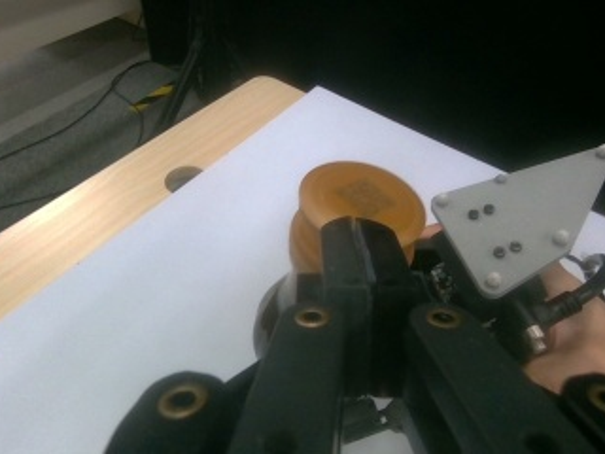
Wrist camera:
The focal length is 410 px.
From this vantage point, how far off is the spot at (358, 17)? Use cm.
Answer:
The camera is 99.8 centimeters from the spot at (358, 17).
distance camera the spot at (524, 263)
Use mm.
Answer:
Around 153 millimeters.
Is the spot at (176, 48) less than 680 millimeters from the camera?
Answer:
Nope
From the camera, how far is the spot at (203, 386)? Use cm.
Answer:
It's roughly 6.1 centimeters from the lens.
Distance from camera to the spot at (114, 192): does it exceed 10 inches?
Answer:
Yep
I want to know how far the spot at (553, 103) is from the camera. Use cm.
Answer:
87.8 centimeters or so.
